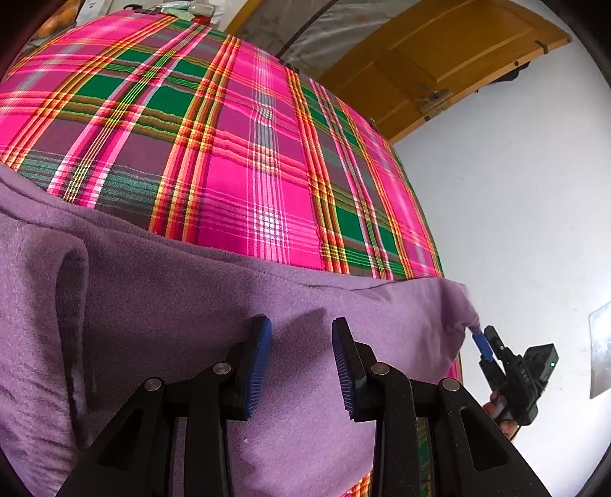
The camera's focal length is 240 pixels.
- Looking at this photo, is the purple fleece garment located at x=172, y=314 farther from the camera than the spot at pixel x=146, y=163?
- no
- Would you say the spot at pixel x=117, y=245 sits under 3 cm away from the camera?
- no
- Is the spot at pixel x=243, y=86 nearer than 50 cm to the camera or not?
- yes
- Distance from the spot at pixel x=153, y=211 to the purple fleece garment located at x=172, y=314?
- approx. 6.0 cm
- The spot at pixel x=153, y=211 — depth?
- approx. 10.8 cm
